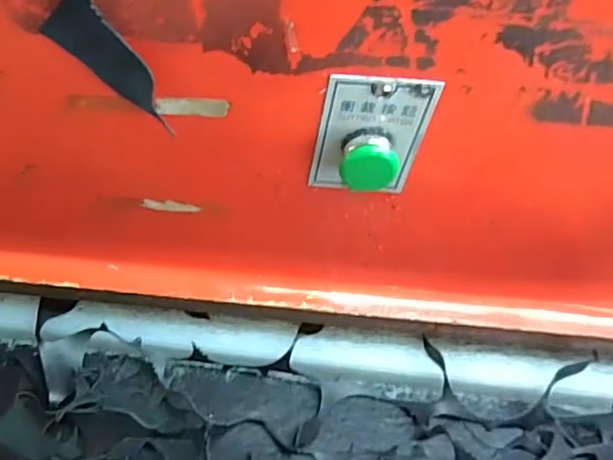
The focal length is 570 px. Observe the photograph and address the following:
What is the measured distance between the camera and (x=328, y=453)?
0.490m

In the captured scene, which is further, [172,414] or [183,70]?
[172,414]

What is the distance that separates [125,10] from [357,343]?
35.0 centimetres

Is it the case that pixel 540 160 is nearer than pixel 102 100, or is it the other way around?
pixel 102 100

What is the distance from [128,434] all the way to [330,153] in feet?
0.920

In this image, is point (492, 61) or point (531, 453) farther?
point (531, 453)

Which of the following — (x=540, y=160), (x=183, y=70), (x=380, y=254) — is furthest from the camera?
(x=380, y=254)

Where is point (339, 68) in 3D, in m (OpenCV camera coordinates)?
(0.015, -0.086, 0.308)

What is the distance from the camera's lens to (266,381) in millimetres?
520

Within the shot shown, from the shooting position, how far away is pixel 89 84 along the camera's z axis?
309 mm

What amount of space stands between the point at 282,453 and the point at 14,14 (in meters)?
0.388

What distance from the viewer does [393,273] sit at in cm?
47.5

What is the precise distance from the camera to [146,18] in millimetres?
279

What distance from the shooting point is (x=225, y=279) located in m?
0.468

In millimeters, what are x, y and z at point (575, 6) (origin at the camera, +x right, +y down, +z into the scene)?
(121, -104, 284)

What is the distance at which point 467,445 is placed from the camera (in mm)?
514

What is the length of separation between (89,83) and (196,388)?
0.299 meters

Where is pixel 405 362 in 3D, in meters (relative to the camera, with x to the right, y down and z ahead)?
(0.082, 0.115, 0.524)

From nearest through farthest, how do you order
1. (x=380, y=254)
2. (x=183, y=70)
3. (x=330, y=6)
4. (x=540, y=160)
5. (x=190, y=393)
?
(x=330, y=6)
(x=183, y=70)
(x=540, y=160)
(x=380, y=254)
(x=190, y=393)

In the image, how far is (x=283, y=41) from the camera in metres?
0.294

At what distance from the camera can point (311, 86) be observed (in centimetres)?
31.5

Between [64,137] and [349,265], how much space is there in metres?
0.242

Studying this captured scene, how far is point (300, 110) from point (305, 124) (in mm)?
11
